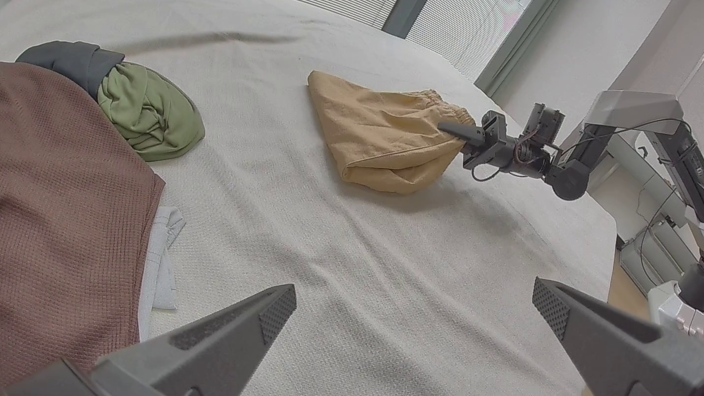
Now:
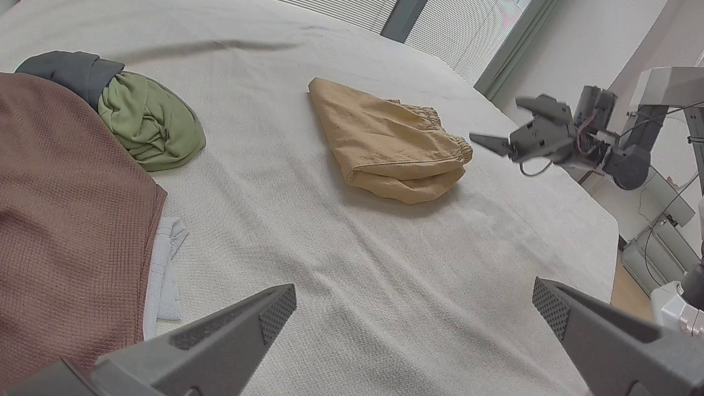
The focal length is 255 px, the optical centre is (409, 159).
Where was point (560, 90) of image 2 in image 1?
[561, 90]
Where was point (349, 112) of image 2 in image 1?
[346, 106]
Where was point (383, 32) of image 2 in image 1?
[384, 28]
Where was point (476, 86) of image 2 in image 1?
[477, 84]
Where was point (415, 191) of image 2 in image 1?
[412, 183]
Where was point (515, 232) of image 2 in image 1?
[513, 228]
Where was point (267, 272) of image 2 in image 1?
[264, 263]
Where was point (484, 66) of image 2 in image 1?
[484, 64]
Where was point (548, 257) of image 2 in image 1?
[546, 254]
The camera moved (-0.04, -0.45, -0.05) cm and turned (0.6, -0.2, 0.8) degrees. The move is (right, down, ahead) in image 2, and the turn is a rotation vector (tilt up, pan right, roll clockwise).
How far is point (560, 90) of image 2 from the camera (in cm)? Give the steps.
Same point in image 1: (561, 90)
Lens distortion: too large to triangulate
Estimated depth ≈ 180.7 cm
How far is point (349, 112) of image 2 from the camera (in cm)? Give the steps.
Same point in image 1: (346, 106)
Lens distortion: small
Corrected for the turn = (346, 106) rotated by (-0.6, 0.2, -0.8) degrees = (346, 110)
Disparity in x = 346 - 349 = -3 px, too small to triangulate
Estimated depth ≈ 37.9 cm
